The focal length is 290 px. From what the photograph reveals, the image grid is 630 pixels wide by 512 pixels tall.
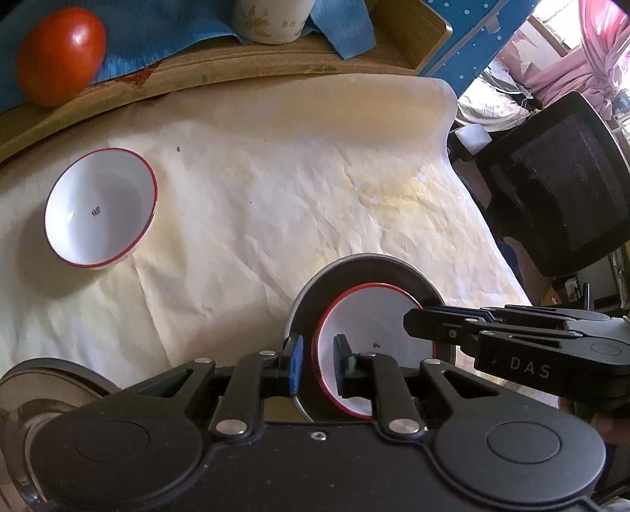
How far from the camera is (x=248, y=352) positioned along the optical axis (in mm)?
189

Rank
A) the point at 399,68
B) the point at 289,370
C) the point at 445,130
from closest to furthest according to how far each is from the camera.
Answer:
the point at 289,370
the point at 399,68
the point at 445,130

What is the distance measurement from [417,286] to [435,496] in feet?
0.526

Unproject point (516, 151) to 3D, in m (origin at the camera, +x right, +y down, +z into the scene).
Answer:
(0.564, -0.335, 0.649)

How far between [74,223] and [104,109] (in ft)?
0.284

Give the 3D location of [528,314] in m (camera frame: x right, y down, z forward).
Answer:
(0.138, 0.030, 0.157)

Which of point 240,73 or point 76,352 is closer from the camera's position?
point 76,352

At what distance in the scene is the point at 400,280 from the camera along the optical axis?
0.186 meters

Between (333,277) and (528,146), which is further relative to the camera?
(528,146)

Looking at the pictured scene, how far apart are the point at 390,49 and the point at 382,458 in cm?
35.9

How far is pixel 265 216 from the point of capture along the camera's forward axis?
0.730ft

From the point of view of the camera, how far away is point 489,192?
2.660 feet

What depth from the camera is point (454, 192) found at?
0.313m

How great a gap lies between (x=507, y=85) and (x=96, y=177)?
2131 mm

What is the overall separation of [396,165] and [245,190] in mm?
161

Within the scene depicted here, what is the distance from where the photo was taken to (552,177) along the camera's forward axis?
60.6cm

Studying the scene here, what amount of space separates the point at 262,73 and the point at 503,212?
34.81 inches

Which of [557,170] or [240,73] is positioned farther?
[557,170]

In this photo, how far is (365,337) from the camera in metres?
0.176

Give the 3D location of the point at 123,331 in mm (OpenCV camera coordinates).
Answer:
(-131, 42, 163)

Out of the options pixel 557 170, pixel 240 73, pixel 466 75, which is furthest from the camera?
pixel 557 170

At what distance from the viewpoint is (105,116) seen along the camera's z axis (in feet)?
0.577

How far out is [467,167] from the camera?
801 millimetres
